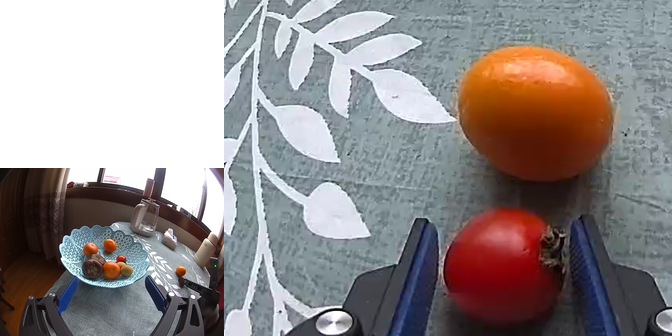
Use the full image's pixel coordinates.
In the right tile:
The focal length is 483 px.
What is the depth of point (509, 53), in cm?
13.1
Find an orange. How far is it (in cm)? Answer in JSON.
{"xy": [534, 111], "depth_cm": 12.2}
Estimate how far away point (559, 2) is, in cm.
18.4
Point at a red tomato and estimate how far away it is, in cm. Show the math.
Position in the image: (504, 266)
Endpoints: (443, 263), (566, 272)
Size in pixels = √((566 - 443)² + (272 - 263)²) = 123 px
Real size ≈ 2.9 cm
Depth = focal length × real size / size in pixels = 483 × 2.9 / 123 = 11.4 cm
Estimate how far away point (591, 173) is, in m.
0.138
